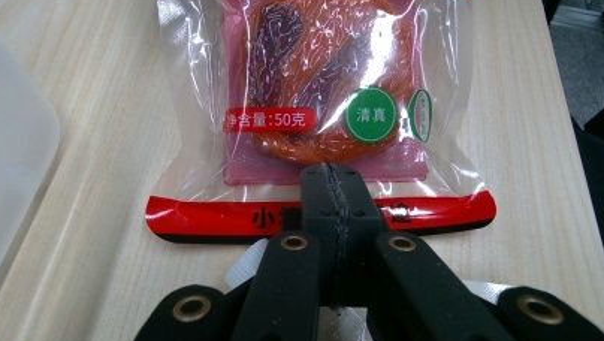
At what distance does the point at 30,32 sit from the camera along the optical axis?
13.3cm

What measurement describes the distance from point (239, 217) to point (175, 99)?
6.2 centimetres

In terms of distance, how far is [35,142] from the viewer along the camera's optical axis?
0.321ft

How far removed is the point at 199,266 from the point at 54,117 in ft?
0.25

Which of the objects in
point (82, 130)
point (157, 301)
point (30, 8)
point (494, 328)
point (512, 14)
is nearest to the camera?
point (494, 328)

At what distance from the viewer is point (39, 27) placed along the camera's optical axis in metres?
0.13

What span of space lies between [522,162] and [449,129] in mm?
31

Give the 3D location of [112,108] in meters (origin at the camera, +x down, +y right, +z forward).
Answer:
(-0.024, -0.072, 0.122)

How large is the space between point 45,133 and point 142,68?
0.144ft

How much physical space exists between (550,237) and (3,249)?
0.574 ft

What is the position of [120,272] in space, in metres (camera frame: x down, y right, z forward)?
(0.032, -0.056, 0.099)

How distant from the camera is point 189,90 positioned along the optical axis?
12.5 cm

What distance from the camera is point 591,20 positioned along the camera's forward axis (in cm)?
117.7

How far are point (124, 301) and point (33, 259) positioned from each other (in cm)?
3.2

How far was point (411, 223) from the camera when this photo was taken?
0.306 ft

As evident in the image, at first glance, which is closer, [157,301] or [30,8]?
[157,301]

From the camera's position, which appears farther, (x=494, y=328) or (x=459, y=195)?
(x=459, y=195)

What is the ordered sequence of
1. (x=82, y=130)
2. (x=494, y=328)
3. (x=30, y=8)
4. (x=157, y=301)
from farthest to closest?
(x=30, y=8)
(x=82, y=130)
(x=157, y=301)
(x=494, y=328)

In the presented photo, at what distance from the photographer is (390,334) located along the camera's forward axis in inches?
2.64

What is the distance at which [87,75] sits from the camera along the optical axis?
0.13m

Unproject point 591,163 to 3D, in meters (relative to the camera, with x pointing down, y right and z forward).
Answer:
(-0.004, 0.185, 0.208)

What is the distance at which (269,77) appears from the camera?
0.11 metres
